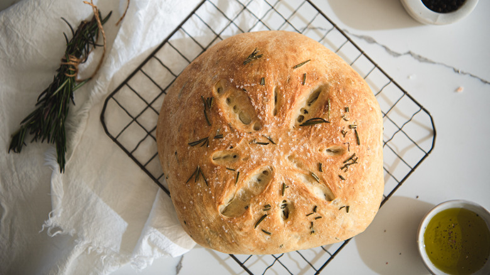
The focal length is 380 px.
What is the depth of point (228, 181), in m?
0.34
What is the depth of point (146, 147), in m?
0.42
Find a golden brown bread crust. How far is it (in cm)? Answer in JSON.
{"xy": [271, 145], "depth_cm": 34.5}
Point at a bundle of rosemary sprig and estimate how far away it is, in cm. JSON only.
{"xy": [60, 92], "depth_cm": 41.2}
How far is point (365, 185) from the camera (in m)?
0.36
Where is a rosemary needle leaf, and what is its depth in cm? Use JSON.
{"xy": [313, 122], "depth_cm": 34.4}
